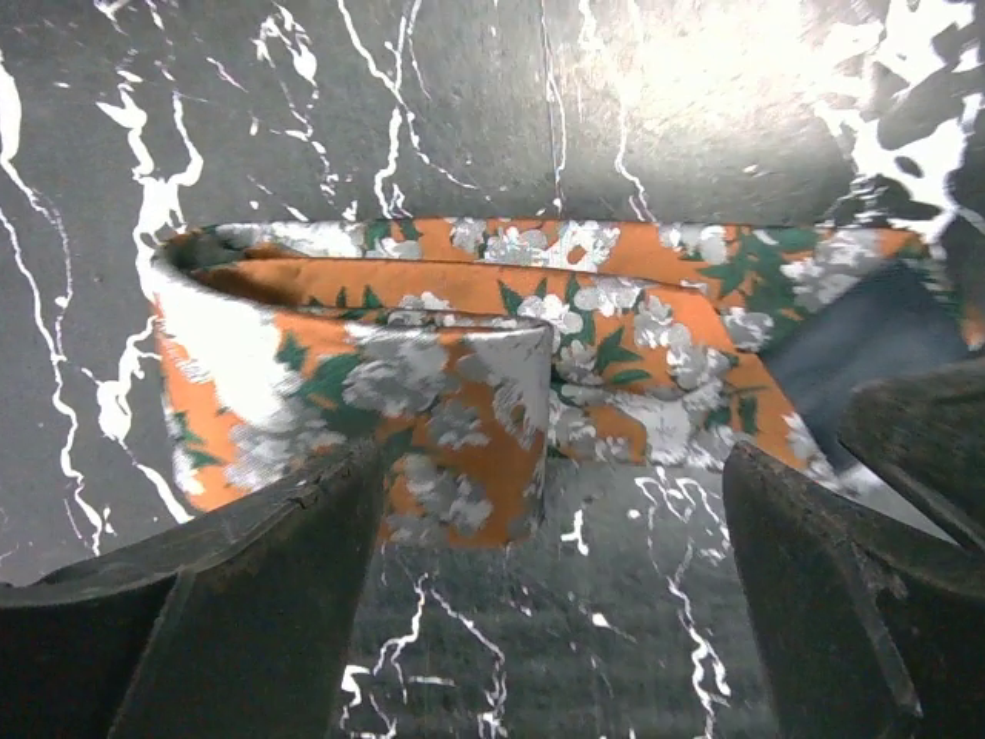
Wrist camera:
gap fingertips the fabric near [507, 342] (millimeters) ... 28
